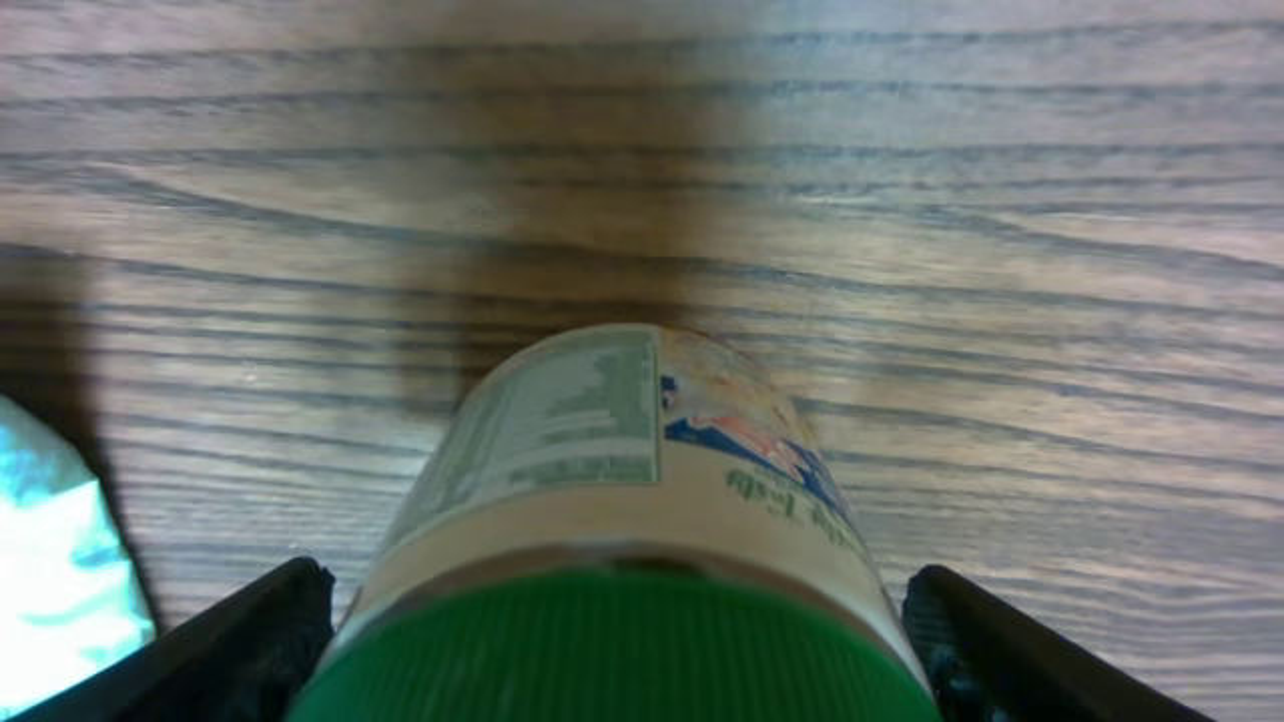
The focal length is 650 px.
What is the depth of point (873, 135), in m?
0.099
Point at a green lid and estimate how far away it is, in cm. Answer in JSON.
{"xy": [568, 644], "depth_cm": 5.1}
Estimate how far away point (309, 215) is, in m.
0.103
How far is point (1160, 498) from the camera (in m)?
0.124
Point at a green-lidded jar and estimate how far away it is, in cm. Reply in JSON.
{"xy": [622, 578], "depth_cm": 5.6}
